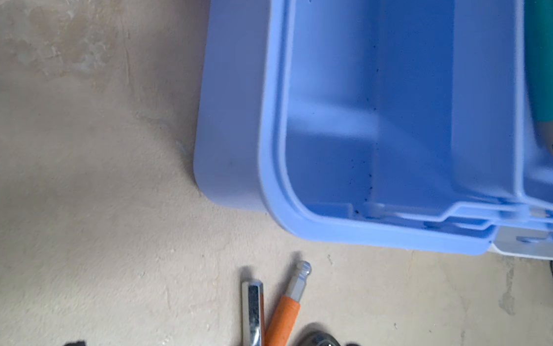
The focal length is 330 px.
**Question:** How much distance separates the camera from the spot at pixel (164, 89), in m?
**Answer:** The spot at pixel (164, 89) sits about 0.157 meters away.

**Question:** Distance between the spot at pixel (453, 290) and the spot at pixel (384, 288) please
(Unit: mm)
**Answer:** 89 millimeters

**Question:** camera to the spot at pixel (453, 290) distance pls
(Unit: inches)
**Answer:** Estimated at 12.1 inches.

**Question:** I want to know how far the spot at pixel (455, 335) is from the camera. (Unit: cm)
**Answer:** It's 30.4 centimeters away.

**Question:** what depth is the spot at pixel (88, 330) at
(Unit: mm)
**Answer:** Around 129 millimeters.

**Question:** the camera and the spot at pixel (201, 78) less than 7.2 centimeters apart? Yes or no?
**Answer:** No

